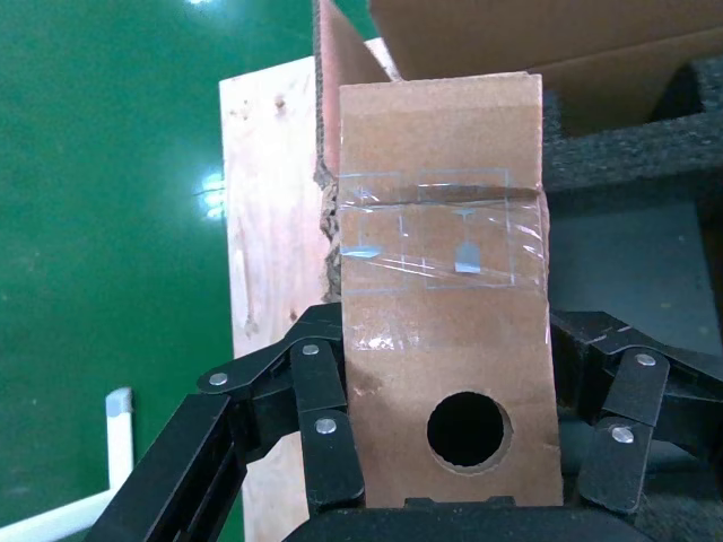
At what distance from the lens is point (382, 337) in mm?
129

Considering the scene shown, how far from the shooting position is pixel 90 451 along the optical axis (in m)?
0.528

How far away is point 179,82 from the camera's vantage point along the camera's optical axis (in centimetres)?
51.6

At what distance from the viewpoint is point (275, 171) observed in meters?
0.469

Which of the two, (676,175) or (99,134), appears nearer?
(676,175)

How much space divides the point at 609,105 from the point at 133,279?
46.2 cm

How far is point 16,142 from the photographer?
58.6cm

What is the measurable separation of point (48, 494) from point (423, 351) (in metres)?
0.585

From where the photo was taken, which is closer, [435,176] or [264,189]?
[435,176]

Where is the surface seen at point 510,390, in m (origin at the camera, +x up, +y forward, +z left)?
(-0.030, 0.122, -0.038)

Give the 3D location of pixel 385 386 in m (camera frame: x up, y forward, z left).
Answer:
(-0.030, 0.128, -0.007)

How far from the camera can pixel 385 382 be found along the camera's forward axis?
128 millimetres

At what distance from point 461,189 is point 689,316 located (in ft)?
1.063

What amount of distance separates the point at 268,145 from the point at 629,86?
0.312 meters

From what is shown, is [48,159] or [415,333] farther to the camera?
[48,159]

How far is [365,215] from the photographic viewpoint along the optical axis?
131 millimetres

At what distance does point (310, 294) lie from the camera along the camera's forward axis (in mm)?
448
